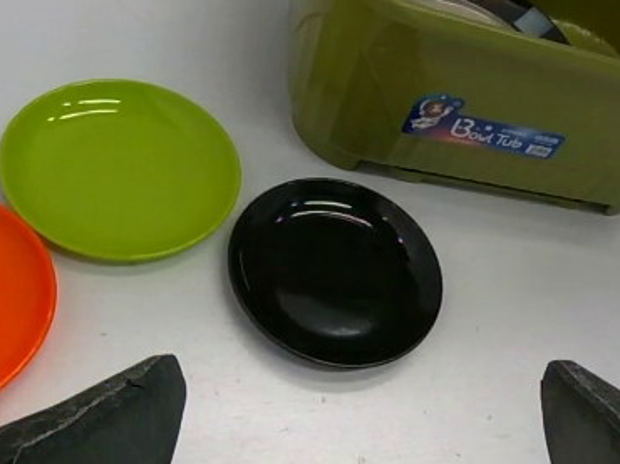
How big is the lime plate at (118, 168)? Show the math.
True size ~ 15.1 cm
Edge pixels: (0, 171), (240, 171)
Size in pixels = 240 - 0 = 240 px
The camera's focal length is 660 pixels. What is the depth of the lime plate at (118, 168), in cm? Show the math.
Distance from the camera = focal length * true size / size in pixels = 660 * 15.1 / 240 = 41.5 cm
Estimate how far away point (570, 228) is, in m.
0.566
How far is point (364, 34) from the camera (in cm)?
39.8
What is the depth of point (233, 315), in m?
0.426
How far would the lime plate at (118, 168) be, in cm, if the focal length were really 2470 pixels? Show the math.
Distance from the camera = focal length * true size / size in pixels = 2470 * 15.1 / 240 = 155.4 cm
